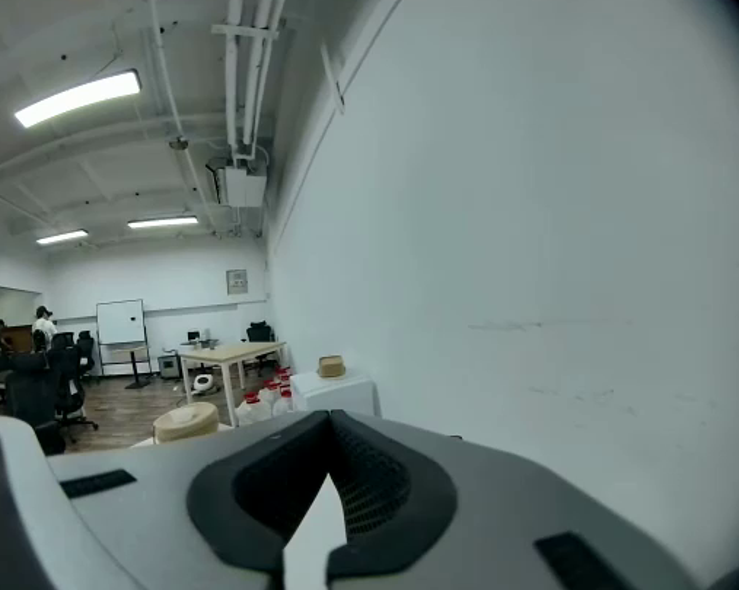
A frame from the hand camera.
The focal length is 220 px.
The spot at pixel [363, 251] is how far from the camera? 89 centimeters
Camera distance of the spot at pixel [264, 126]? 220 centimeters
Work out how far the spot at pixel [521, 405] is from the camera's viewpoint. 38 centimeters
